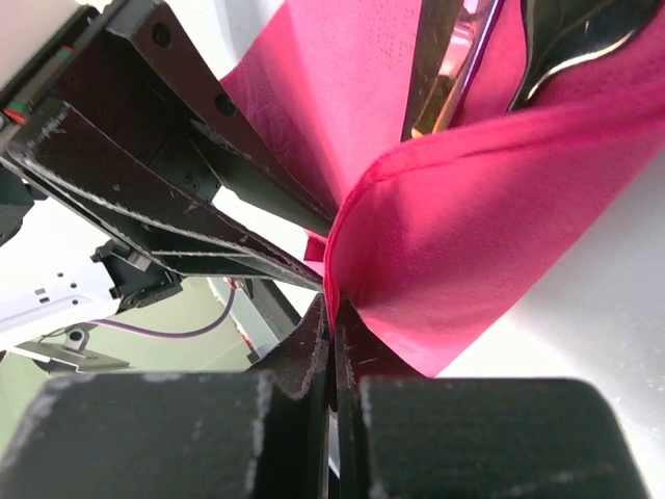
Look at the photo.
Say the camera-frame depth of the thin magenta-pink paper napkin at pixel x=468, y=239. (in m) The distance from the camera to the thin magenta-pink paper napkin at pixel x=468, y=239 is 0.107 meters.
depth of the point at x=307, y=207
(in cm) From where the picture was taken, the point at x=307, y=207 is about 18.7 centimeters away.
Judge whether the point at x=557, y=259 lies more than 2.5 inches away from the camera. Yes
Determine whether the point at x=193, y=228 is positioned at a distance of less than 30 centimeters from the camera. Yes
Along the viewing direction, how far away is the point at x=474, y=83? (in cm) The point at x=474, y=83 appears at a camera distance of 9.7 centimeters.
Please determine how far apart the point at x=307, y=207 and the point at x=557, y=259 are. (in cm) The Euclidean distance from the point at x=307, y=207 to the point at x=557, y=259 measures 11.3 centimeters.
